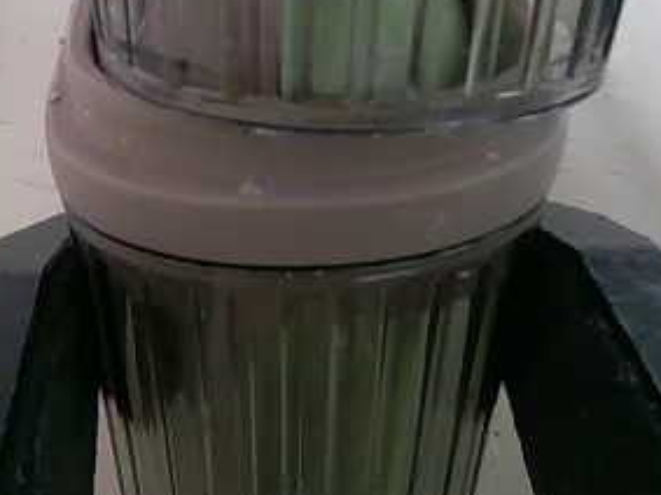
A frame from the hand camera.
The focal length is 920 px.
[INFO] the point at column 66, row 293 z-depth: 3 in
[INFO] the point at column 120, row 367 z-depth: 3 in
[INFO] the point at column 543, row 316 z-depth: 3 in
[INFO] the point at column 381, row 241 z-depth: 3 in
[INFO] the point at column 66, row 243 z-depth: 3 in
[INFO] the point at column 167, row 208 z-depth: 3 in
